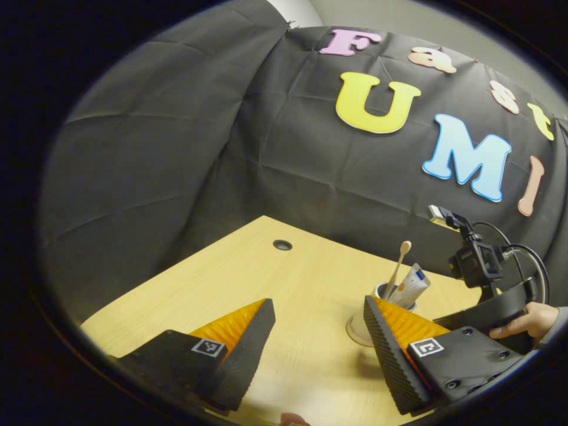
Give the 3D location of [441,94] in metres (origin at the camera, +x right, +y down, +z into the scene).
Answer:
(0.680, -0.656, 0.473)

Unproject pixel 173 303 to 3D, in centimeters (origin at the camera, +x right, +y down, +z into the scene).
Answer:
(-21.8, 18.4, 27.3)

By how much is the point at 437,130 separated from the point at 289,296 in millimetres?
913

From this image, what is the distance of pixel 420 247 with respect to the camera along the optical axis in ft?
2.213

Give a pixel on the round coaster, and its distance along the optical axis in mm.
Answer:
(356,332), 283 mm

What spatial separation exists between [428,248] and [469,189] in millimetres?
371

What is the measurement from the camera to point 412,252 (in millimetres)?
696

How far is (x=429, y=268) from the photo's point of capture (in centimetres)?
66.2

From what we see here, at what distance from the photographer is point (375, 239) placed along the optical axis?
766 mm

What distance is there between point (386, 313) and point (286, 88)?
1.097m

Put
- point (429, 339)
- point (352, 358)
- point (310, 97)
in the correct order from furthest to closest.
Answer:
point (310, 97) > point (352, 358) > point (429, 339)

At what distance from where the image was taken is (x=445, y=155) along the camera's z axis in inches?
21.79

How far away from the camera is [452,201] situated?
0.575 m

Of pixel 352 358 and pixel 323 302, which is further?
pixel 323 302

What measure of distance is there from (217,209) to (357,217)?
2.501 feet

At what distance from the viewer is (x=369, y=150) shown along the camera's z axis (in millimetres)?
716

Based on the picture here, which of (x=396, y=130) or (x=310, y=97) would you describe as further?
(x=310, y=97)

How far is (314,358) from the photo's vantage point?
0.734 ft
